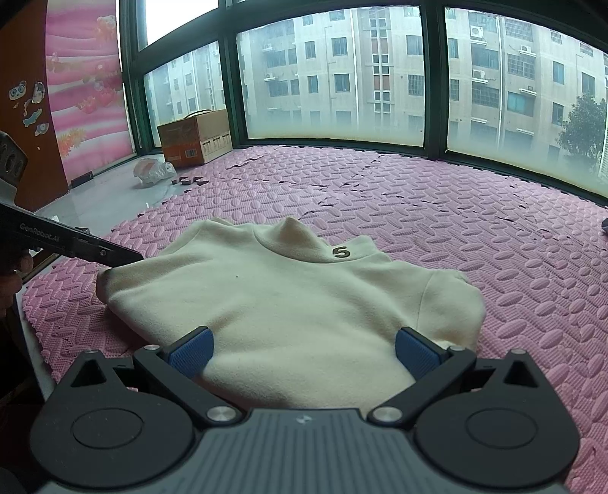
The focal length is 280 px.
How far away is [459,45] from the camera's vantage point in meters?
0.424

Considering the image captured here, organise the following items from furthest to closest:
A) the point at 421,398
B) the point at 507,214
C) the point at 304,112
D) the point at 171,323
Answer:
the point at 304,112, the point at 507,214, the point at 171,323, the point at 421,398

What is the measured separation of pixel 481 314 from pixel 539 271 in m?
0.152

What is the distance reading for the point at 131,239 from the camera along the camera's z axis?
0.341 meters

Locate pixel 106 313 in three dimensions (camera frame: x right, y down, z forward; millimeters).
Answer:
(-178, 46, 207)

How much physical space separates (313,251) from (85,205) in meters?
0.708

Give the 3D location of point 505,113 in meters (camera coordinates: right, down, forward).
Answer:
(0.468, -0.347, 0.460)

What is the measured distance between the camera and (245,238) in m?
0.262

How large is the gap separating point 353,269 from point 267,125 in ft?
2.517

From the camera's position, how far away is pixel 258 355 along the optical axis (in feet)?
0.460

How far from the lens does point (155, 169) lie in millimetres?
617

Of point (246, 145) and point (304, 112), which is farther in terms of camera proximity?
point (246, 145)

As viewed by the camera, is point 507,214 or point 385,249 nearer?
point 385,249

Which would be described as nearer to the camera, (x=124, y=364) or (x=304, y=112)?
(x=124, y=364)

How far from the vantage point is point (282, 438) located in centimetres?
4.9

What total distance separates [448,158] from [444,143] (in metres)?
0.037

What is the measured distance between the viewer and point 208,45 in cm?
72.3

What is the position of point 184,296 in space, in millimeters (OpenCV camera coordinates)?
(-83, 23, 184)

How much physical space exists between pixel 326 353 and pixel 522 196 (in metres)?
0.486

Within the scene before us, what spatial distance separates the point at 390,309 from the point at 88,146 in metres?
1.318

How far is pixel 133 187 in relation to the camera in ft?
2.096

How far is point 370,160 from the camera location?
0.563 metres

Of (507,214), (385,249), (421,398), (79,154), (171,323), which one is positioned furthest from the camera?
(79,154)
